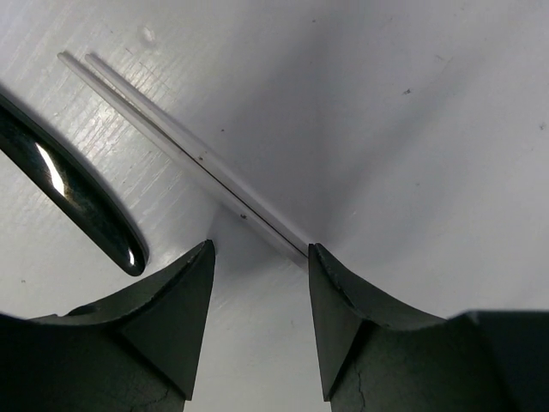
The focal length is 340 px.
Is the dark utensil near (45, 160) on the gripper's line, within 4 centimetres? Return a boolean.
false

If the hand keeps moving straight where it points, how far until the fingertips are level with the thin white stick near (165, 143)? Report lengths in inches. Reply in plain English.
In the pointing direction, the distance still to close between the jaws and the thin white stick near (165, 143) is 0.8 inches.

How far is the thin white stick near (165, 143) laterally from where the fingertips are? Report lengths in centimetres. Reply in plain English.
Centering the tool tip on the thin white stick near (165, 143) calls for a sideways translation of 3.6 centimetres to the left.

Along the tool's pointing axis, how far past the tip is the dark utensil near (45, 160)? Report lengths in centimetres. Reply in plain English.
For the fingertips to be even with the dark utensil near (45, 160), the arm must advance 0.8 centimetres.

